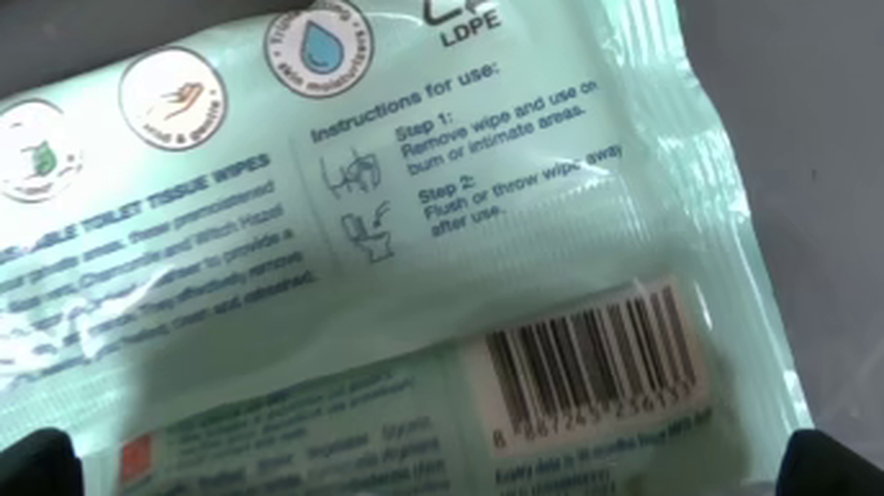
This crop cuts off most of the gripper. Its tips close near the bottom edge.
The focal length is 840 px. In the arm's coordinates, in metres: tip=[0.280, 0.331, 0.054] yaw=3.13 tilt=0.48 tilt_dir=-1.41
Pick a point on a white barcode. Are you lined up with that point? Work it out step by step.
White barcode: at (592, 371)
Going straight down, the gripper lands at: (414, 453)
Gap right in the picture ≈ 0.022 m
Gap up in the picture ≈ 0.011 m
Picture right, in the arm's axes = (cos(yaw), sin(yaw)) = (cos(3.13), sin(3.13)) = (-1.000, 0.012)
Picture up, in the arm's axes = (-sin(yaw), cos(yaw)) = (-0.012, -1.000)
Move = gap right * picture right + gap up * picture up = 0.022 * (-1.000, 0.012) + 0.011 * (-0.012, -1.000) = (-0.022, -0.011) m
Target = tip + move = (0.280, 0.331) + (-0.022, -0.011) = (0.258, 0.320) m
Length of the move = sqrt((-0.022)^2 + (-0.011)^2) = 0.025 m
Lined up (within 0.02 m)? 0.025 >= 0.02, so no
